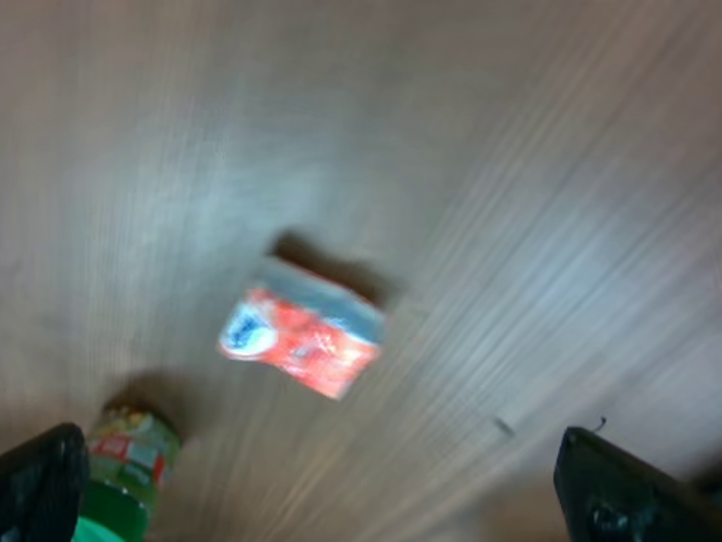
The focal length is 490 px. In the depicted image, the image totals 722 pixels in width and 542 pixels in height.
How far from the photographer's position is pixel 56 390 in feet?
1.140

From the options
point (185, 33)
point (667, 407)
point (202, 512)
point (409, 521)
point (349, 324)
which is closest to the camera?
point (185, 33)

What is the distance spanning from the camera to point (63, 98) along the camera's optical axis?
21.2 cm

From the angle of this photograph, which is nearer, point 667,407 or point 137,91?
point 137,91

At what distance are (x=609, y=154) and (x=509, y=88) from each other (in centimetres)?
4.9

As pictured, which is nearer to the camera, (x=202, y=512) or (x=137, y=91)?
(x=137, y=91)

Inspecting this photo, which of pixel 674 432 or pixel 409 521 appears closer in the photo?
pixel 674 432

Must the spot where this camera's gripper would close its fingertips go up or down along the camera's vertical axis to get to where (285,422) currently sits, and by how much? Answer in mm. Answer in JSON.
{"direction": "down", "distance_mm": 69}

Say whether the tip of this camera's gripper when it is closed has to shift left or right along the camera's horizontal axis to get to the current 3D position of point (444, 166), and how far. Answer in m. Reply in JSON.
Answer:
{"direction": "right", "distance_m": 0.043}

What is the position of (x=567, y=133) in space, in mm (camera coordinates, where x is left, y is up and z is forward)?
(-81, 54, 198)

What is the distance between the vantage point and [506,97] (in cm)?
19.2

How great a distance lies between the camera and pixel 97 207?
0.245m

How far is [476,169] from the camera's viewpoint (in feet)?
0.690

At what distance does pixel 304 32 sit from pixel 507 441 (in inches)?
10.23

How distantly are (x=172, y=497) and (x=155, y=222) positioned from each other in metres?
0.289

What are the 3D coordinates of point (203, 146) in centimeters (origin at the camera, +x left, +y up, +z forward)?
(7.2, 5.7, 21.8)

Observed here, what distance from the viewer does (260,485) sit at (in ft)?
1.252

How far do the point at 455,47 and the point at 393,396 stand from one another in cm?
19.8

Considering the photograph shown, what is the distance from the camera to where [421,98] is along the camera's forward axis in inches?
7.70

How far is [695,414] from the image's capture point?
27.8cm

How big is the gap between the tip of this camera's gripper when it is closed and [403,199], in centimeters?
14.7

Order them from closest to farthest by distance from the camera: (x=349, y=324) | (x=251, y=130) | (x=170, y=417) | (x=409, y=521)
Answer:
(x=251, y=130), (x=349, y=324), (x=170, y=417), (x=409, y=521)

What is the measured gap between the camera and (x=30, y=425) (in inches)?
15.04

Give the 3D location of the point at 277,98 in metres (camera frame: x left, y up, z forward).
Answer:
(0.035, 0.072, 0.202)

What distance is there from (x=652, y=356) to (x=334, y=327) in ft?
0.532

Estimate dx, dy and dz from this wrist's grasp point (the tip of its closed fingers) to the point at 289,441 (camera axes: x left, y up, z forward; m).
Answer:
(0.043, -0.086, 0.247)

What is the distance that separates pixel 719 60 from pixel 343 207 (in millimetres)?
148
